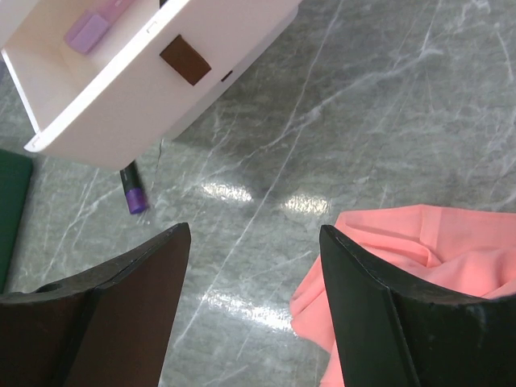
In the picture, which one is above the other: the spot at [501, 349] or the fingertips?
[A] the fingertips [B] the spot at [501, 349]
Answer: A
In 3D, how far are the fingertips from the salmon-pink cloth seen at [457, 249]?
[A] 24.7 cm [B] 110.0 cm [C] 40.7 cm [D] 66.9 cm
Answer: A
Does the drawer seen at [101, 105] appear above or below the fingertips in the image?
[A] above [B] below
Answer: A
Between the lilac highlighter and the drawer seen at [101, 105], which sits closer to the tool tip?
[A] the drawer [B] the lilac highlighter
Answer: A
